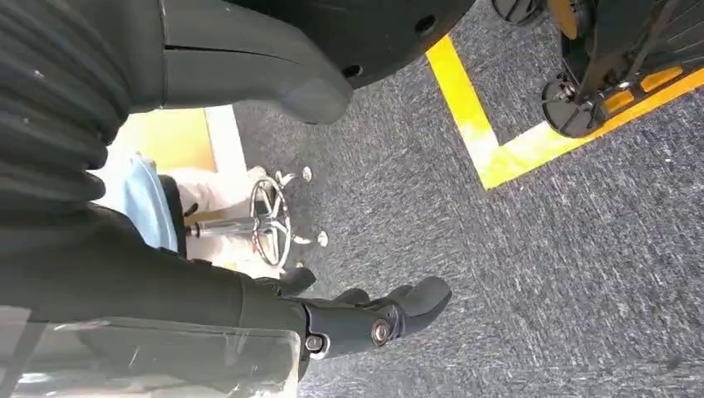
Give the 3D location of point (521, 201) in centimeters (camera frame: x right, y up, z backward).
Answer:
(22.8, 0.1, -48.2)

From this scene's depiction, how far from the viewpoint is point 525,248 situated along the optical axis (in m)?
0.482

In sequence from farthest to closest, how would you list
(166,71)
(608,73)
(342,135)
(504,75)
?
(342,135) → (504,75) → (608,73) → (166,71)

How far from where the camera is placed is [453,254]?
0.570 meters

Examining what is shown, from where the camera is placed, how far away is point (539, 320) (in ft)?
1.541

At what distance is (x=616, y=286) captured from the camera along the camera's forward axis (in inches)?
15.90

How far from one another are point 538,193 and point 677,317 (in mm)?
188

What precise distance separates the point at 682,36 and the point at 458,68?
0.255m

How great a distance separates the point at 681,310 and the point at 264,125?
0.924 m

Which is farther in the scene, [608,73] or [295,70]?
[608,73]

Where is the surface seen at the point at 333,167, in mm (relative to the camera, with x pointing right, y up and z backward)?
(-42, 74, -791)

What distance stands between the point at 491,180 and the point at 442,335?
266mm

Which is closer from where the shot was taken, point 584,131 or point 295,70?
point 295,70

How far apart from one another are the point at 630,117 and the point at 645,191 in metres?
0.082

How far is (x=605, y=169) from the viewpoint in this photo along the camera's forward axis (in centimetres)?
40.5

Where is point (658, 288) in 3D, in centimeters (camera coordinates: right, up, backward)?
(32.4, -9.3, -37.6)

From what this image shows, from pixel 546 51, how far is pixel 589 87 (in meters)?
0.114

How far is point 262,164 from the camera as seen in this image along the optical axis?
1024 millimetres

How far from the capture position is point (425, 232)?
610mm

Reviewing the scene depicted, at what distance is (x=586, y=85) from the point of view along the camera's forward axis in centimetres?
34.5

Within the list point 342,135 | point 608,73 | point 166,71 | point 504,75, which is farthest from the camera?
point 342,135

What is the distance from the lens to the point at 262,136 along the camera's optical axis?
101.3 centimetres

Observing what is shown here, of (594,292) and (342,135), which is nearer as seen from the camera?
(594,292)
